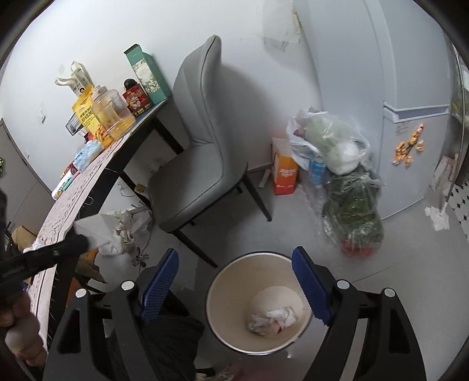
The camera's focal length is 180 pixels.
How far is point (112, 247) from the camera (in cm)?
126.4
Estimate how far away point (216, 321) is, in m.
0.366
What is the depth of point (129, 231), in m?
1.349
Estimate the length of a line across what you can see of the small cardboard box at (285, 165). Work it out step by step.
Actual size ≈ 33.1 cm
Opposite edges: (285, 138), (285, 194)
Apparent size = 194 − 138 = 56 px
